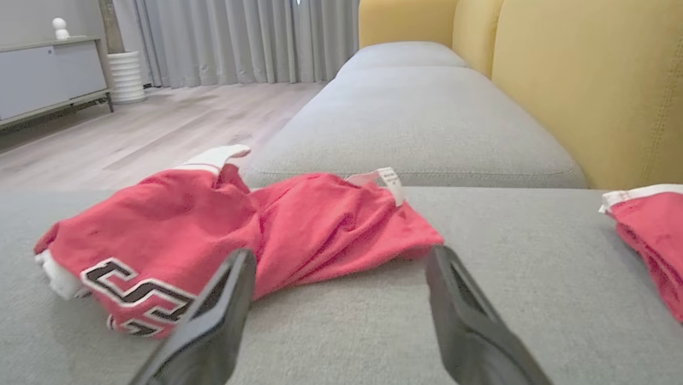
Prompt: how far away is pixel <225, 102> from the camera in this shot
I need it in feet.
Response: That's 10.1 feet.

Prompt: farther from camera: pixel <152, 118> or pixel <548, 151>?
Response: pixel <152, 118>

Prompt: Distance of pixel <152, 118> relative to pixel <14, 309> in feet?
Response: ~8.7 feet

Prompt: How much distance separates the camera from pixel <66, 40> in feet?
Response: 8.3 feet from the camera.

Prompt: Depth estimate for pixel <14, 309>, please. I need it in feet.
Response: I'd estimate 1.0 feet.

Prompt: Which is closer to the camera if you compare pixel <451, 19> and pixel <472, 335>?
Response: Pixel <472, 335>, by the look of it.

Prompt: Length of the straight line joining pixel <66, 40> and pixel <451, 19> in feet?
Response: It comes to 7.6 feet.

